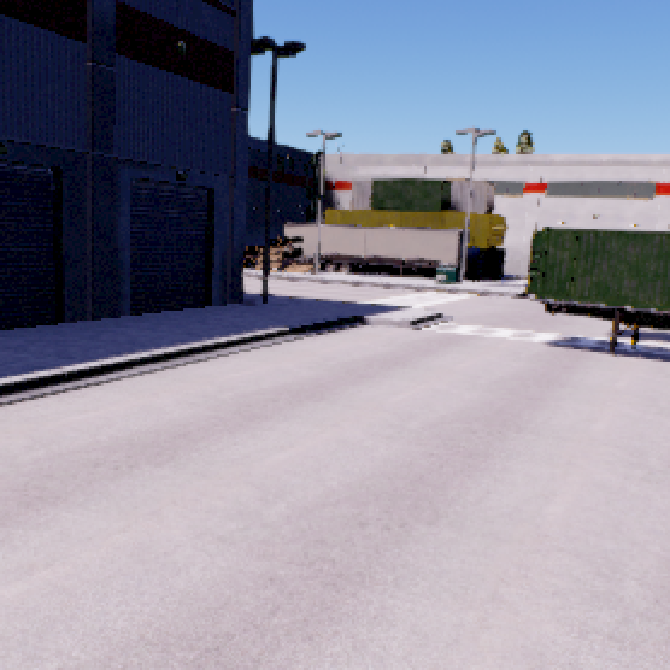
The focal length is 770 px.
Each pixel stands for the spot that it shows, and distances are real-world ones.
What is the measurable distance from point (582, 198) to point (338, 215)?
22.0 m

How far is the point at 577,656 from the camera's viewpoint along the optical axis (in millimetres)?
5979

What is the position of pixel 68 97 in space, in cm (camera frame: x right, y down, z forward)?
(-755, -661, 2162)

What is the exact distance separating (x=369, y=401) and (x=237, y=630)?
9.17m

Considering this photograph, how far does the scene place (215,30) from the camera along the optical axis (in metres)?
28.0

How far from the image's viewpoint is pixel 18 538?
7.40 m

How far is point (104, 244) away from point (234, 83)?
31.5 feet

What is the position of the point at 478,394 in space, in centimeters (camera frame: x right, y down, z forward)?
(294, 128, 1633)

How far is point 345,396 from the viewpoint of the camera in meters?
15.3

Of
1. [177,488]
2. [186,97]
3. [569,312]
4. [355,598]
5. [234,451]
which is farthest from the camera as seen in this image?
[186,97]

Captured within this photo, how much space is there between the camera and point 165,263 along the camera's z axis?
27035 millimetres

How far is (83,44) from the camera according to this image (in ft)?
72.1

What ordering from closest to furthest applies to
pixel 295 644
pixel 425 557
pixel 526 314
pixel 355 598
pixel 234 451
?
pixel 295 644 → pixel 355 598 → pixel 425 557 → pixel 234 451 → pixel 526 314

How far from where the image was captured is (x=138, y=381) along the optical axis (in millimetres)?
15499

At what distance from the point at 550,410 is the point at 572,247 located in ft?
32.8

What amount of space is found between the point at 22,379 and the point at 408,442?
7.07 metres

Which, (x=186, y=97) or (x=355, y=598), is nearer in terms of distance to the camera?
(x=355, y=598)

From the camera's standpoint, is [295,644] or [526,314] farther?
[526,314]

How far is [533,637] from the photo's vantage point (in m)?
6.23

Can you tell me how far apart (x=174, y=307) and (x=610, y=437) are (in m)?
18.2

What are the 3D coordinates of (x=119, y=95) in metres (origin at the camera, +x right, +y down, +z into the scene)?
(-6.65, -7.24, 23.57)

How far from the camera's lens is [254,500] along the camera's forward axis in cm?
899

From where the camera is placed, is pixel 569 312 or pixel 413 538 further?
pixel 569 312
